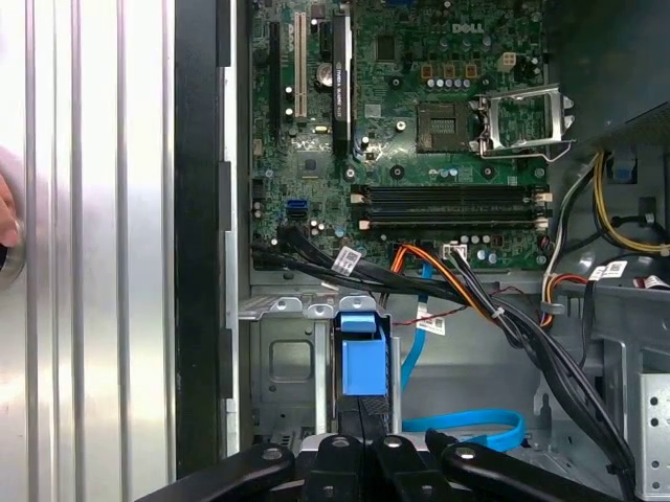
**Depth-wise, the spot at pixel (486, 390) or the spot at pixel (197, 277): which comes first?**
The spot at pixel (197, 277).

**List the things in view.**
Motherboard, memory slots, cables, blue plastic part, metal case, black gripper, fingers

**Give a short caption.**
Inside an open Dell computer

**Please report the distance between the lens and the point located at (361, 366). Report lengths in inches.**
Roughly 7.9 inches.

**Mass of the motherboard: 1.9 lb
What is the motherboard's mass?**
1.9 lb

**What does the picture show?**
A gripper is held over an open computer case with a green motherboard, bundled cables and a blue plastic part, beside a ribbed metallic surface.

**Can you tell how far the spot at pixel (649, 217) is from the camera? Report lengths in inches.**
Roughly 13.8 inches.

